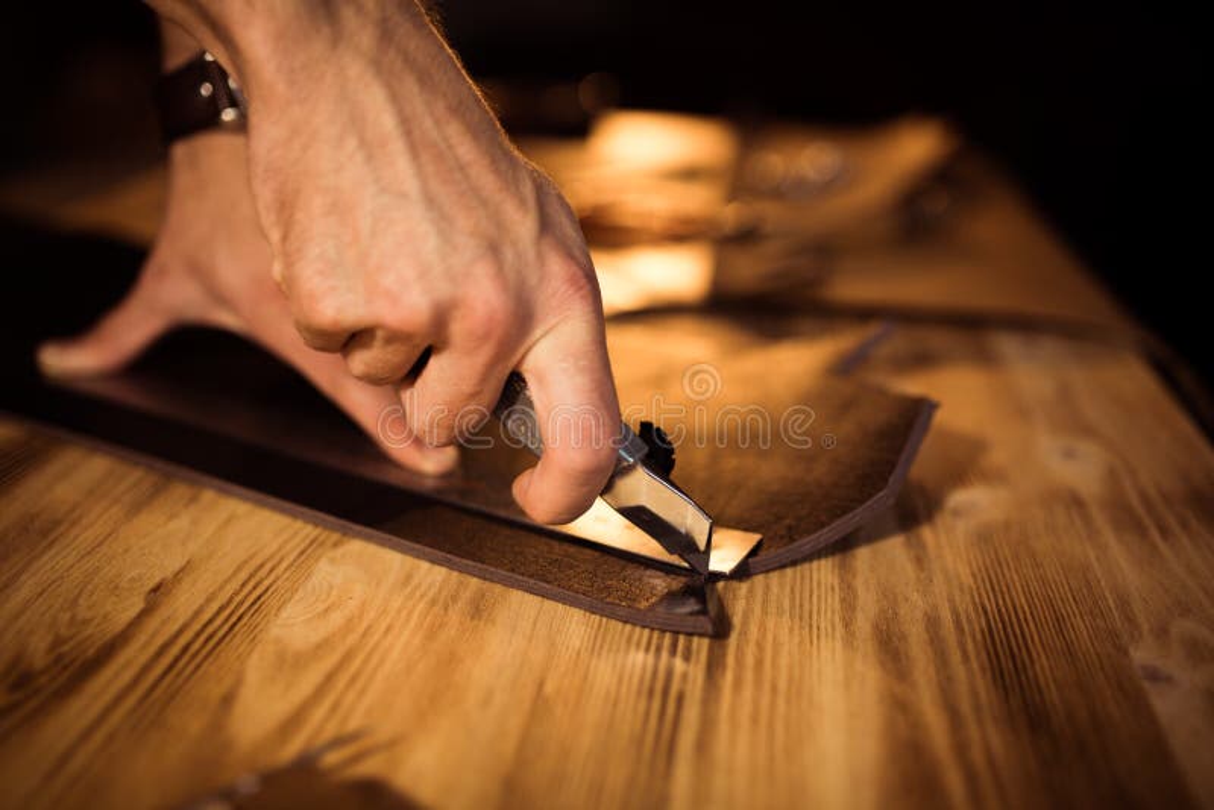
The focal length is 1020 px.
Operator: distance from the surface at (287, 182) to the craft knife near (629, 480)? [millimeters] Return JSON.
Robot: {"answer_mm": 175}
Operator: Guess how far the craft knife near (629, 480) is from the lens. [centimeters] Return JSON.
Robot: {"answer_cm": 41.6}
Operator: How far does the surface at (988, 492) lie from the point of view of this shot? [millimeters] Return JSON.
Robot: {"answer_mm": 517}
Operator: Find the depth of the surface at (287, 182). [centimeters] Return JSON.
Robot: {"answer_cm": 38.1}
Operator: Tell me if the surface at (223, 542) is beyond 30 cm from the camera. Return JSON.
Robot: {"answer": true}
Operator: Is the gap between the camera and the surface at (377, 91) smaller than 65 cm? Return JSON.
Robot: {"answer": true}
